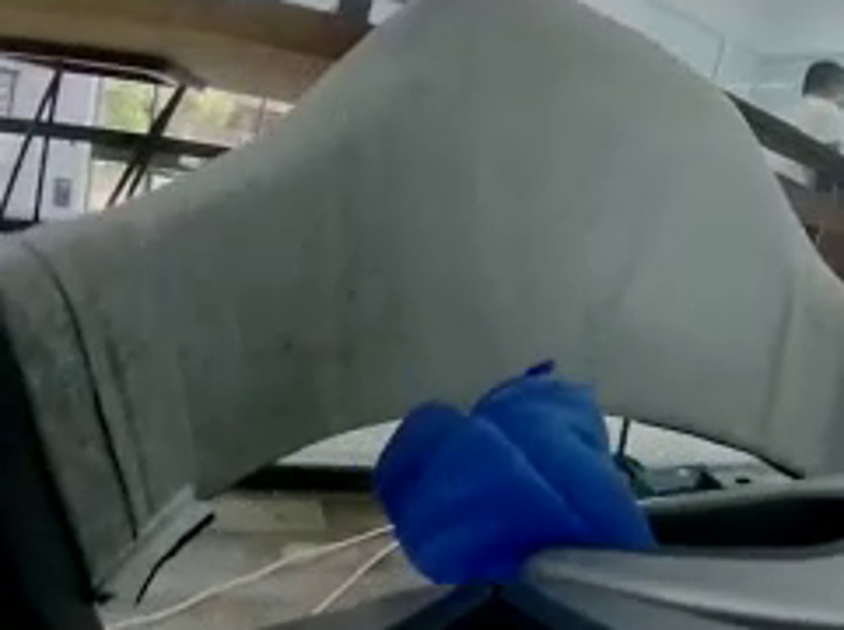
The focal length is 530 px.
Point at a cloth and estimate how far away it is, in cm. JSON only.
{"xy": [509, 481], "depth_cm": 14.5}
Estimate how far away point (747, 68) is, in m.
3.877
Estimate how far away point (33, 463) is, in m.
0.097
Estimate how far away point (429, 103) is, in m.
0.248
